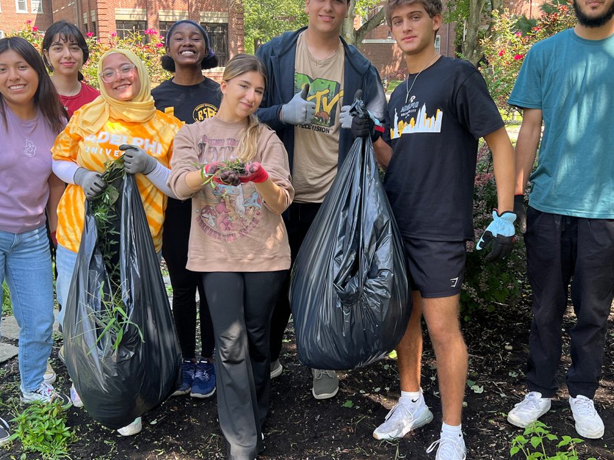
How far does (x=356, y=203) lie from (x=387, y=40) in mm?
38564

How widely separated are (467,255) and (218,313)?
153 centimetres

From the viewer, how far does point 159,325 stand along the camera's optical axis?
2237mm

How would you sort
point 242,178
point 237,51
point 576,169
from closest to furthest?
point 242,178
point 576,169
point 237,51

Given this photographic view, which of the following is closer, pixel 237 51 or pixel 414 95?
pixel 414 95

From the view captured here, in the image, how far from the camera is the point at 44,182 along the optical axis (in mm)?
2506

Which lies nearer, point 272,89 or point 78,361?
point 78,361

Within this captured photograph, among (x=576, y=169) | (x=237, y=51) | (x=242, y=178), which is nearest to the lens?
(x=242, y=178)

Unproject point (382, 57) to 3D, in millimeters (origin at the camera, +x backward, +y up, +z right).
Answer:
(-38271, 11546, 4994)

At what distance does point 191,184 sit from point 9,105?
3.25ft

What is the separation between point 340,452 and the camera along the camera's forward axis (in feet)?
7.81

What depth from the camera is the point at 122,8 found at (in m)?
27.6

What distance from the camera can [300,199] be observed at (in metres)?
2.57

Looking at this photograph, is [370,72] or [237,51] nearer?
[370,72]

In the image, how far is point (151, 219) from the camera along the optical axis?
241 centimetres

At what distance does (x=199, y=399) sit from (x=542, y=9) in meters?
10.2

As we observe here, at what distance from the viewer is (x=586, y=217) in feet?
7.56

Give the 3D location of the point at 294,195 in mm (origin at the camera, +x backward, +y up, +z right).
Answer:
(-2548, 153, -57)

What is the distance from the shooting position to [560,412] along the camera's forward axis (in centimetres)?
258

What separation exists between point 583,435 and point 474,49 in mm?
13413

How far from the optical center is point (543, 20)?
825 cm

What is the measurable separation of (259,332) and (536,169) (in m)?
1.35

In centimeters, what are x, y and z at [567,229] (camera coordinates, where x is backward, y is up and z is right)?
(-237, 0, 106)
